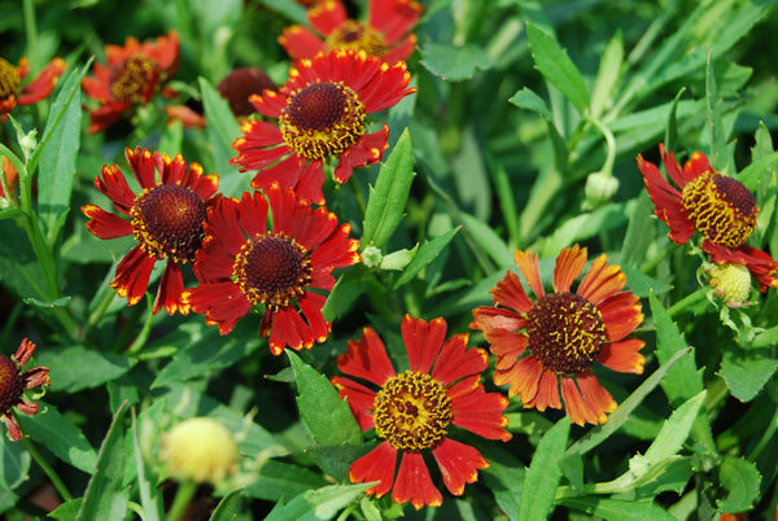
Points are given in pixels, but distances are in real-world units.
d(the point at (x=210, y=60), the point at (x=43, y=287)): 5 in.
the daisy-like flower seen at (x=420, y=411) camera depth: 11 in.
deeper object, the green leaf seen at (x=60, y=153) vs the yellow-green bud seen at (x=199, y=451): The green leaf.
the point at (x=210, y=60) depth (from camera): 16 in.
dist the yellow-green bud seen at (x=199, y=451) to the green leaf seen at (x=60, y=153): 5 in.
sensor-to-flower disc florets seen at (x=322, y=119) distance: 11 in.
